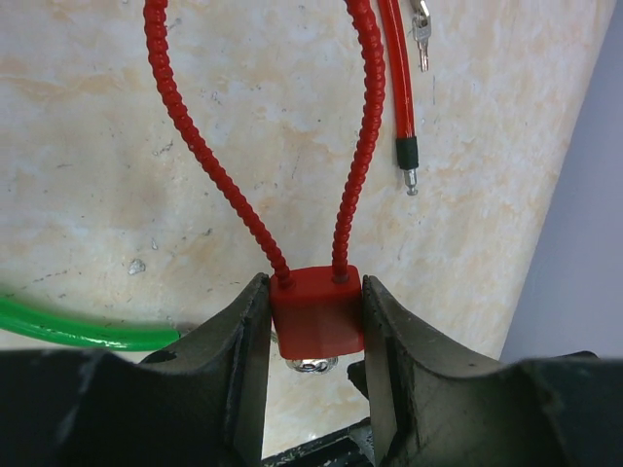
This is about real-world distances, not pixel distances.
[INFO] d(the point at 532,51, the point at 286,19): 339 mm
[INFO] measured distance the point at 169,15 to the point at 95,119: 62 mm
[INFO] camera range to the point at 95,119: 173 mm
